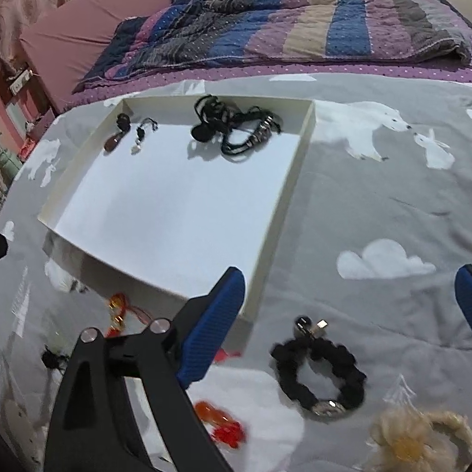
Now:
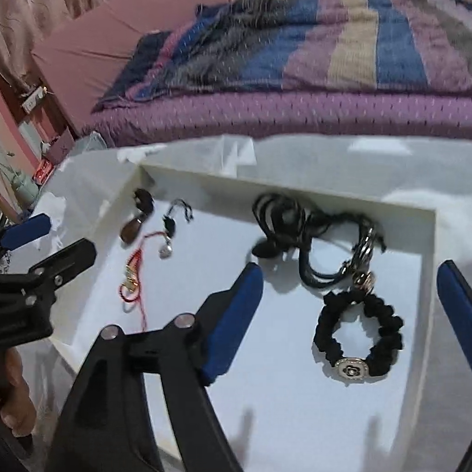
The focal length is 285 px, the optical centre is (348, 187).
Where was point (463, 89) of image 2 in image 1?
[404, 57]
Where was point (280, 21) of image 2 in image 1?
[246, 6]
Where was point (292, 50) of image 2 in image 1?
[254, 30]
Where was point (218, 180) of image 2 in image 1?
[177, 99]
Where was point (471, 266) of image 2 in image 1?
[344, 143]
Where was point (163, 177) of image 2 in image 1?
[138, 107]
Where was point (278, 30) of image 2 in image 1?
[245, 14]
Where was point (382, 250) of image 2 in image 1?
[278, 133]
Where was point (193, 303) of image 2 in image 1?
[149, 175]
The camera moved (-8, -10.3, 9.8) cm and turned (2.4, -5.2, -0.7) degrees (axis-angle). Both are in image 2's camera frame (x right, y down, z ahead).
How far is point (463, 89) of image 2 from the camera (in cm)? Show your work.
In image 1: (404, 57)
Lens distortion: too large to triangulate
Estimated depth ≈ 81.5 cm
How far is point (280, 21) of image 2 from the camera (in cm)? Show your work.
In image 1: (246, 6)
Lens distortion: too large to triangulate
Estimated depth ≈ 126.6 cm
